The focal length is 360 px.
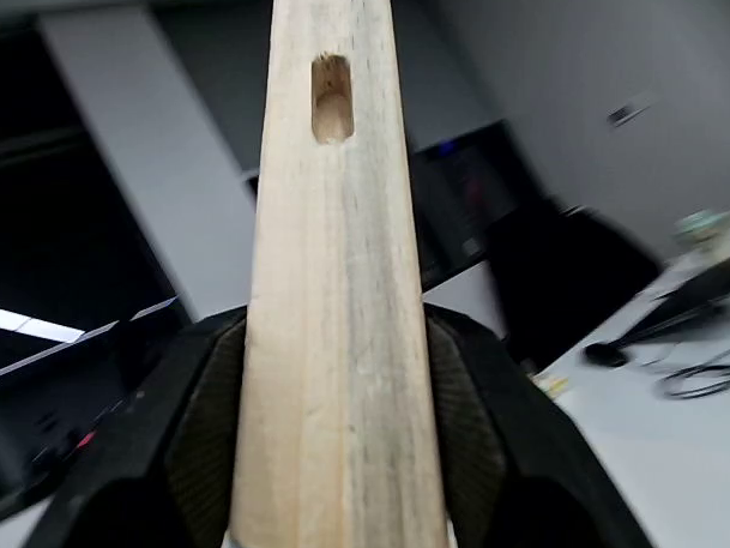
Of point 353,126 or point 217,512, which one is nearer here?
point 217,512

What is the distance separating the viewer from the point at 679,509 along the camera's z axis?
1.251ft

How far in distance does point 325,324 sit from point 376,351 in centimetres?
1.2

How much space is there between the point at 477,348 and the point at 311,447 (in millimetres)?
37

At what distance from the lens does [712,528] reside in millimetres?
344

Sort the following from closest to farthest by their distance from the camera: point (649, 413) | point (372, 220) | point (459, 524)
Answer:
1. point (459, 524)
2. point (372, 220)
3. point (649, 413)

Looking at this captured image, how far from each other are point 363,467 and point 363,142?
7.4 centimetres

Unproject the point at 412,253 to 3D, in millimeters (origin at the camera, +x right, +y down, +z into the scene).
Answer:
(11, -5, 85)

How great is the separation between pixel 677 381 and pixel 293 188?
2.437 feet

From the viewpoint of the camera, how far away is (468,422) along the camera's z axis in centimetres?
6.1

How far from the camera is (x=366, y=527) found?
0.206ft

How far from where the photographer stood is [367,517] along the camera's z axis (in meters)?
0.06

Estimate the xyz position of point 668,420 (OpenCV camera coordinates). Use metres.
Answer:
(0.425, 0.205, 0.519)

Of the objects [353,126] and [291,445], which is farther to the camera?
[353,126]

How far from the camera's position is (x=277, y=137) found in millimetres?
96

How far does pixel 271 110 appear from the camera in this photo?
98 mm

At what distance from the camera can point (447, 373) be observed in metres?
0.07

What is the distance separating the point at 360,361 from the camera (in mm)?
73

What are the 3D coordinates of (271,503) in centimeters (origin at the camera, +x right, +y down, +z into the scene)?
(-1.8, 4.3, 6.6)

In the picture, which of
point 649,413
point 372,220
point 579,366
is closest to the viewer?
point 372,220

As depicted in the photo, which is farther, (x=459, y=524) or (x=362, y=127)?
(x=362, y=127)

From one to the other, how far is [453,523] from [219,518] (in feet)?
0.14

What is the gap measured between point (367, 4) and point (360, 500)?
126 millimetres
